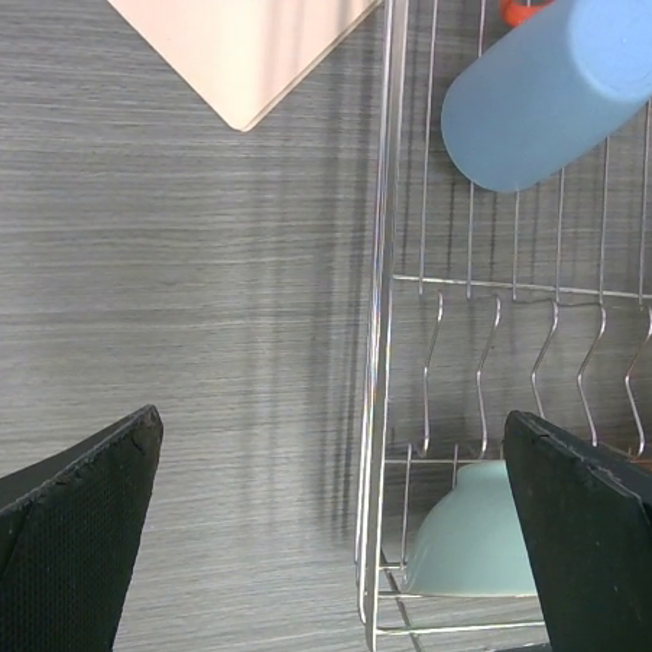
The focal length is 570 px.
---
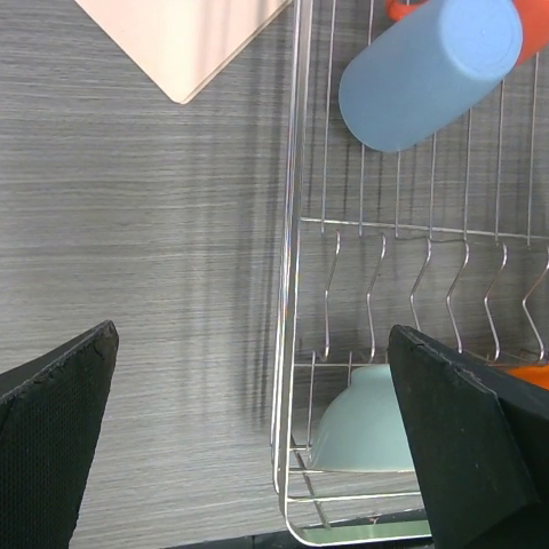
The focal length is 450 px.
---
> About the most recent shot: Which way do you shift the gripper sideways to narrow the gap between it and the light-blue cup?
right
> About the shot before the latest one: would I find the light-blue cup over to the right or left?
right
